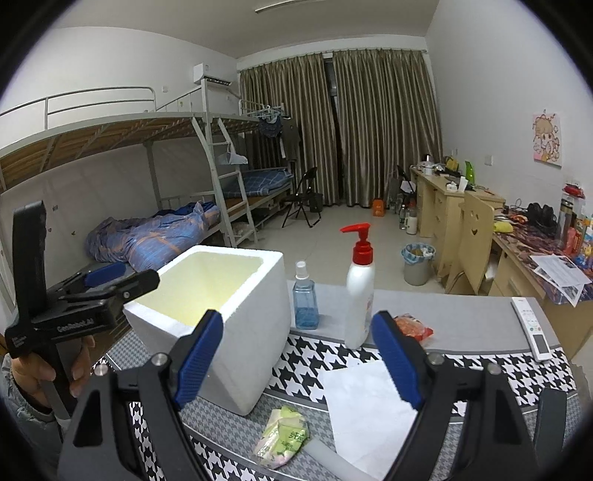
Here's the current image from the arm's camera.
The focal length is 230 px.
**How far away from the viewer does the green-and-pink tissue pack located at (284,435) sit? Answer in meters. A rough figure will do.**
0.19 meters or so.

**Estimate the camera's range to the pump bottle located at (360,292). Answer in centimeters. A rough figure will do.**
Approximately 29 centimeters.

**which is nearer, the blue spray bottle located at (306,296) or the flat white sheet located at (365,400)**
The flat white sheet is nearer.

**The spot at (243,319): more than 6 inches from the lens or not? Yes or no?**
yes

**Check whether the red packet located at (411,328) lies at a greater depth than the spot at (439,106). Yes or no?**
no

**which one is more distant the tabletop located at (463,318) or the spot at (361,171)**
I think the spot at (361,171).

